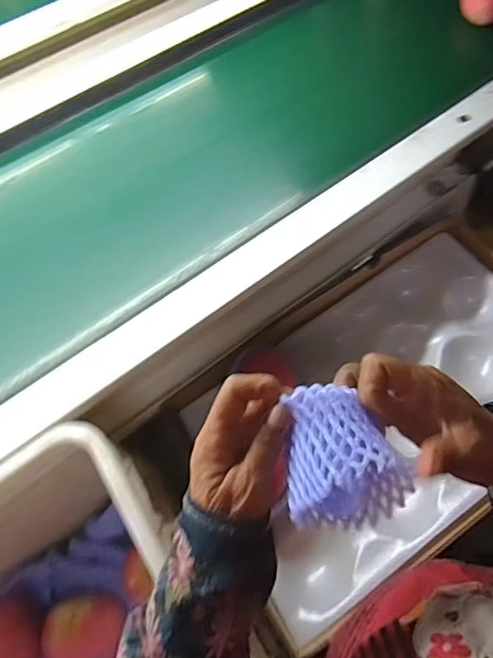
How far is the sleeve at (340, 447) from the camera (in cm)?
27.6
